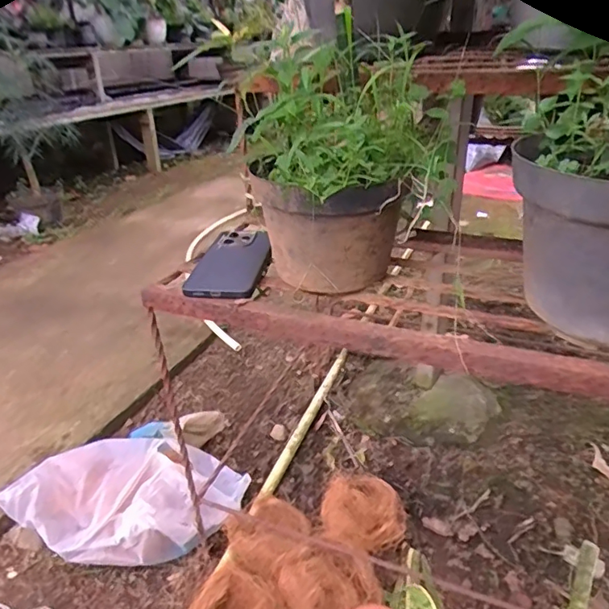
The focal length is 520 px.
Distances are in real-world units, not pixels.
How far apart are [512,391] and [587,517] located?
0.342 metres

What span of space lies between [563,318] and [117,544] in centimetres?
70.6

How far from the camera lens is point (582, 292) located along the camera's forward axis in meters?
0.426

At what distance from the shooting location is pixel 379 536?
2.590 ft

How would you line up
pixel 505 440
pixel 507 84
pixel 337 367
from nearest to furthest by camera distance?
pixel 507 84, pixel 505 440, pixel 337 367

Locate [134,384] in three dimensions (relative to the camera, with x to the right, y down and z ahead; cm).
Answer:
(-38.0, 18.0, 115.7)

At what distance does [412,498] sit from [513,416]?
1.052 feet

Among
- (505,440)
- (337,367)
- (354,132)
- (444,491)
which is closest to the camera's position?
(354,132)

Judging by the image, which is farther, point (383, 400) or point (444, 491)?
point (383, 400)

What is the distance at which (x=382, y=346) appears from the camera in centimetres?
48.8

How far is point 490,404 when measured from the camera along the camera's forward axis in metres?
1.089

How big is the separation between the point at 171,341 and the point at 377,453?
25.22 inches

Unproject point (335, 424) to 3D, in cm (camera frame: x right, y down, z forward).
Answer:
(6.5, 25.1, 107.5)

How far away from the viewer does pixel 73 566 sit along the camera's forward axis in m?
0.815

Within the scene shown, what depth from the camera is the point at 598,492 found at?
0.907 m

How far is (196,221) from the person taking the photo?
2.613 metres

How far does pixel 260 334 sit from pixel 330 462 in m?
0.503

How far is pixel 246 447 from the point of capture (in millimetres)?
1041

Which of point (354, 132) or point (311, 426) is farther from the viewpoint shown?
point (311, 426)

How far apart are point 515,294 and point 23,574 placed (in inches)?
32.81

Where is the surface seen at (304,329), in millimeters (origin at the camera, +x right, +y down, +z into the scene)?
(0, 25, 514)

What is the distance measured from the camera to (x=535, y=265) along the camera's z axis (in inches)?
18.43
